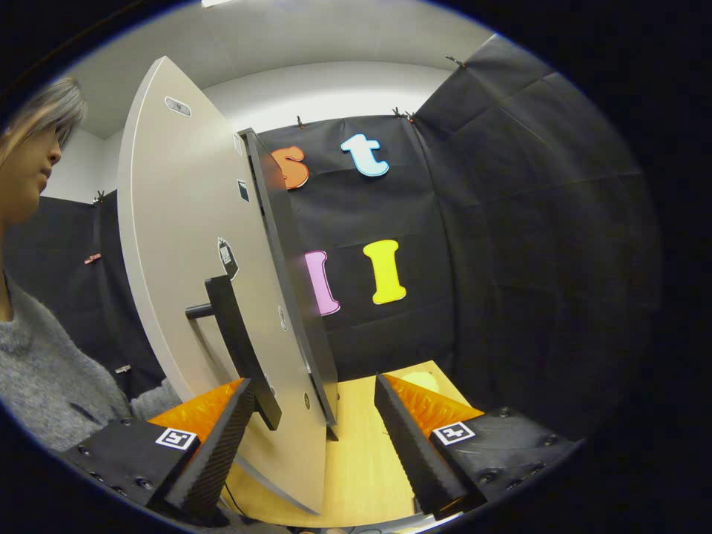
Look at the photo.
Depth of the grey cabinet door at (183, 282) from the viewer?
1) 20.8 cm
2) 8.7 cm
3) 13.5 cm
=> 3
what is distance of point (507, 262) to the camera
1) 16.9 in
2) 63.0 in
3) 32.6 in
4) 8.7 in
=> 3
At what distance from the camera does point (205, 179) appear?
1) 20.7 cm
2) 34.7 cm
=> 1
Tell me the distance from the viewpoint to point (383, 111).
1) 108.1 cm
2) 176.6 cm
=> 1
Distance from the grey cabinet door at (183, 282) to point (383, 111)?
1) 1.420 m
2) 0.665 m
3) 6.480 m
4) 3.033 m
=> 1
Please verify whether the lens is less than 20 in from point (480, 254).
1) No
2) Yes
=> 1
